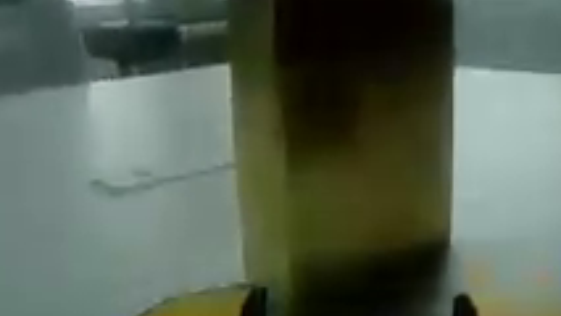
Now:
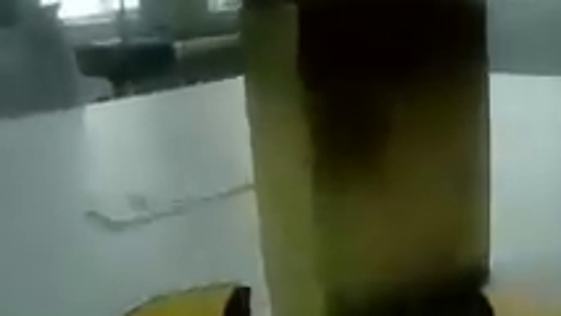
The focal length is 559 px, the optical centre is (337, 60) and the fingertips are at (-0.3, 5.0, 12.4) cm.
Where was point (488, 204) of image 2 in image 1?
[450, 184]
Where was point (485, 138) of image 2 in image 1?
[449, 124]
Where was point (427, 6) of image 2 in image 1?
[398, 2]
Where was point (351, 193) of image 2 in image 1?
[323, 174]
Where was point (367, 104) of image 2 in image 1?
[341, 93]
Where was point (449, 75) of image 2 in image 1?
[418, 67]
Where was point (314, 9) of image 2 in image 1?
[290, 2]
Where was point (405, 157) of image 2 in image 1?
[375, 143]
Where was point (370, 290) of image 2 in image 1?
[338, 258]
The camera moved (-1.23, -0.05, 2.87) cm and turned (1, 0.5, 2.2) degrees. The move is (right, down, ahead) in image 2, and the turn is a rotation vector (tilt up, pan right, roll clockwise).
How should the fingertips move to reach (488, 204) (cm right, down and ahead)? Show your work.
Match in image 1: (450, 184)
Lens distortion: too large to triangulate
Depth ≈ 27.5 cm
Right of the camera ≈ 7.8 cm
Down from the camera ≈ 7.4 cm
Offset = (right, down, depth) − fingertips = (7.8, 7.4, 27.5) − (-0.3, 5.0, 12.4) = (8.1, 2.4, 15.1) cm
Between the fingers? no
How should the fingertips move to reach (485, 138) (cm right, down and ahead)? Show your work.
Match in image 1: (449, 124)
Lens distortion: too large to triangulate
Depth ≈ 26.6 cm
Right of the camera ≈ 7.3 cm
Down from the camera ≈ 3.8 cm
Offset = (right, down, depth) − fingertips = (7.3, 3.8, 26.6) − (-0.3, 5.0, 12.4) = (7.6, -1.2, 14.2) cm
Between the fingers? no
